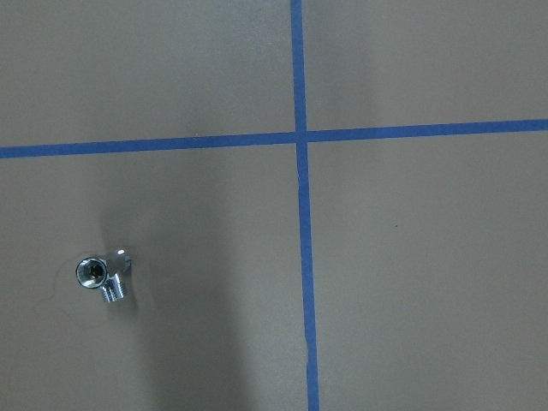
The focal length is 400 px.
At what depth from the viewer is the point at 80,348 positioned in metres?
0.360

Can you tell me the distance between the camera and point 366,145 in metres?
0.356

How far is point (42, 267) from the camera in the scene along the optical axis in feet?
1.175

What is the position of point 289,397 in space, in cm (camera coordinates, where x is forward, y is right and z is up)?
(36.1, 1.4, -17.7)

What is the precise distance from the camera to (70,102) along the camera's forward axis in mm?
355

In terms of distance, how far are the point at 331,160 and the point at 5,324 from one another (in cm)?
33.3

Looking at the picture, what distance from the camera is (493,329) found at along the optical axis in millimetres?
360

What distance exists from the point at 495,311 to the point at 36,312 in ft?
1.372

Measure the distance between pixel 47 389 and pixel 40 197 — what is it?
17.6 centimetres

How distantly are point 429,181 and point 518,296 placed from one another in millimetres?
134

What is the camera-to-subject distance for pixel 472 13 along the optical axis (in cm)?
35.4

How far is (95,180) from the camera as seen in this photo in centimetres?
35.7

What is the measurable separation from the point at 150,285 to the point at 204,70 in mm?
200

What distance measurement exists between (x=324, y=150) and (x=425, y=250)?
0.130 m

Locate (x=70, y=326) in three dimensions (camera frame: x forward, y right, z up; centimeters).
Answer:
(35.9, -18.5, -11.2)

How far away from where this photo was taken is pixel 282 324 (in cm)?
35.9

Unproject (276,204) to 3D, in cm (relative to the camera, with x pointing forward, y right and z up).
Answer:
(35.7, 0.2, 0.0)

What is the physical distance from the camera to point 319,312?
35.9 cm
